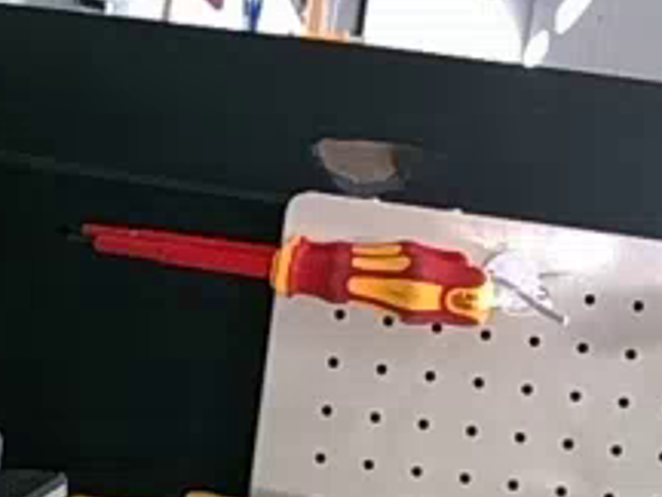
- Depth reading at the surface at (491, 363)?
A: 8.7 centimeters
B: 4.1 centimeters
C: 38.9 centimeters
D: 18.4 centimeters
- C
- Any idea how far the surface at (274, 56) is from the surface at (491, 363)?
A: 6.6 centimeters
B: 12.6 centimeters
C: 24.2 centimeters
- C
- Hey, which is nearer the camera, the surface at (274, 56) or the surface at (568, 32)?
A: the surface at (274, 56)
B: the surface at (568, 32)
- A
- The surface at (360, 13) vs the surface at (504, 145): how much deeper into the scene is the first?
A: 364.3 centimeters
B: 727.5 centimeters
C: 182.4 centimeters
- A
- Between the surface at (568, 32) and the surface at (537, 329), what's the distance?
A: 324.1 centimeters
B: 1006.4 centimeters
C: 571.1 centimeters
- A
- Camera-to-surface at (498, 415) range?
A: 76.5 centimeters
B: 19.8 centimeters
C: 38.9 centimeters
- C
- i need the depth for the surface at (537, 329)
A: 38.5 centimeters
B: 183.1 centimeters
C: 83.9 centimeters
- A
